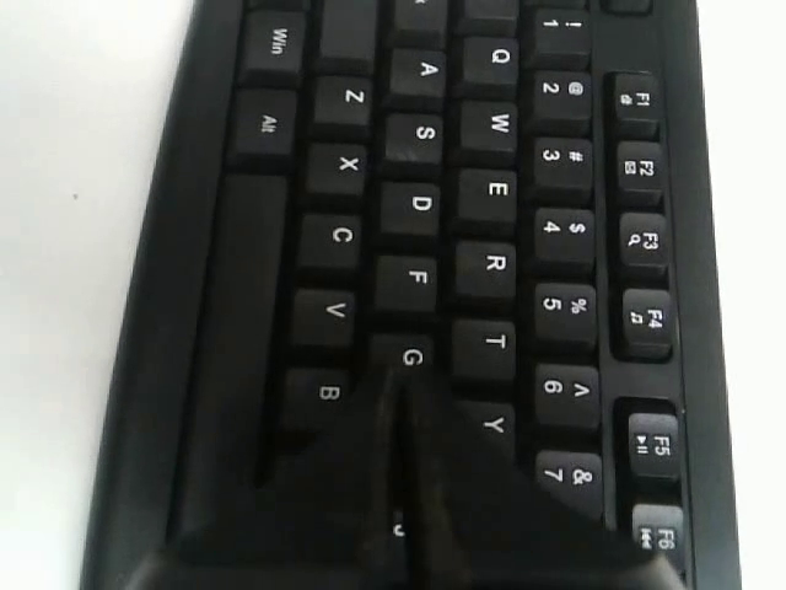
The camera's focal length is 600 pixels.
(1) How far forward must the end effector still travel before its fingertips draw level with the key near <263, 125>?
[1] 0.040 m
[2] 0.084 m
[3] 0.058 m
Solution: 3
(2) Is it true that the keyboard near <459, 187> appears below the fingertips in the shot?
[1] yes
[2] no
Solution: 2
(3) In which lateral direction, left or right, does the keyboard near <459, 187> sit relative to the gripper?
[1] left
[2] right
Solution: 2
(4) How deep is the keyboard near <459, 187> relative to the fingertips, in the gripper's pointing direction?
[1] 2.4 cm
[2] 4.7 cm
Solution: 2
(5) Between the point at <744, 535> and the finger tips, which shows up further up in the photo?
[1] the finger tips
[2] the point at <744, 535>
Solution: 1
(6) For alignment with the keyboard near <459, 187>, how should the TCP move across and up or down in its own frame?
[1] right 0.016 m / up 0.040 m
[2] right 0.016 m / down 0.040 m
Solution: 1
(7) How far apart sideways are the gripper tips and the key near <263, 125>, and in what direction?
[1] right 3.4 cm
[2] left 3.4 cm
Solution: 2
